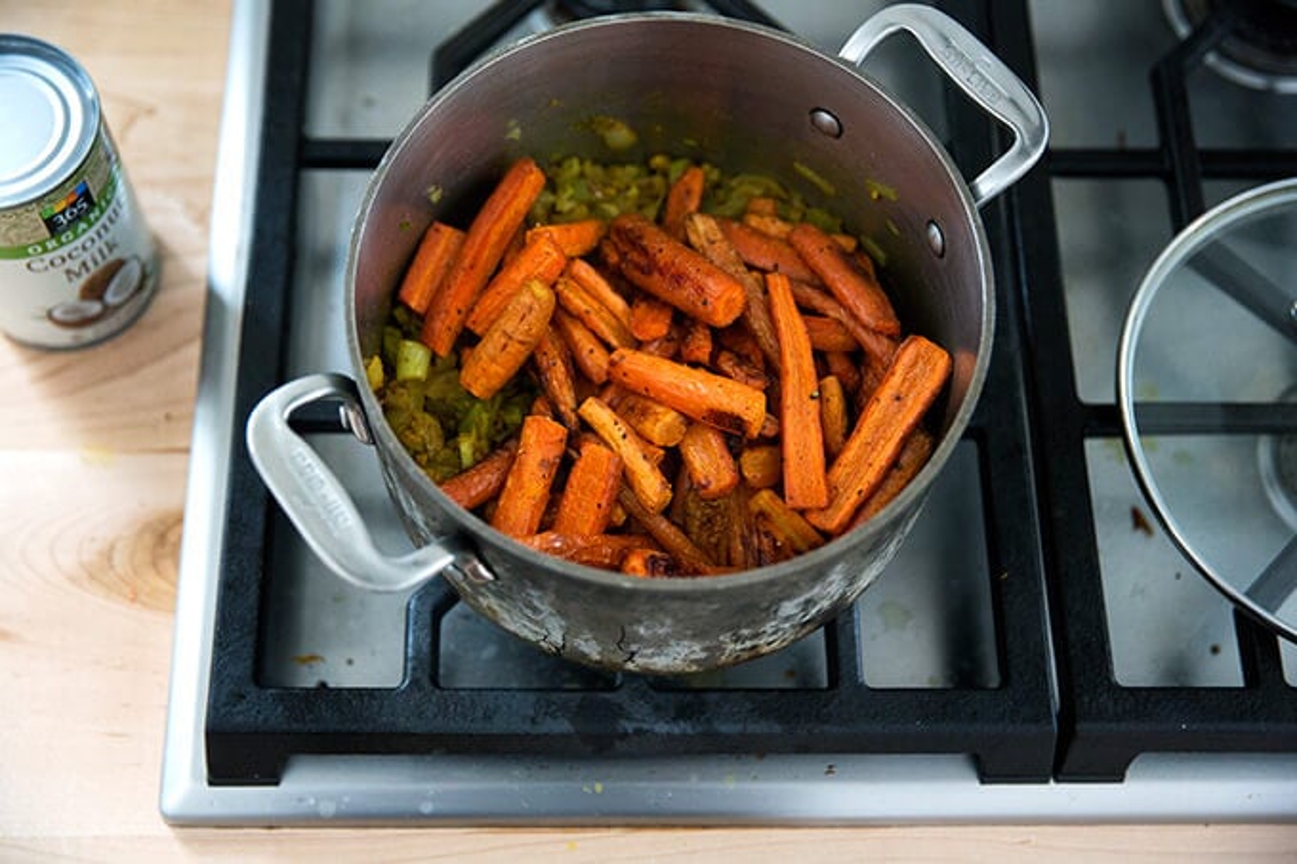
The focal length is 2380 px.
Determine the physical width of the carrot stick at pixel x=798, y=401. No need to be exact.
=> Around 16 millimeters
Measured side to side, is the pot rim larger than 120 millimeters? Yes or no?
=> Yes
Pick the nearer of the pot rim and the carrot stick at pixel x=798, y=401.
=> The pot rim
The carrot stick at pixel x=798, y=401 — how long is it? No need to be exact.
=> Around 98 millimeters
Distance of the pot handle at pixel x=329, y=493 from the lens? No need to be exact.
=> Around 872 millimeters
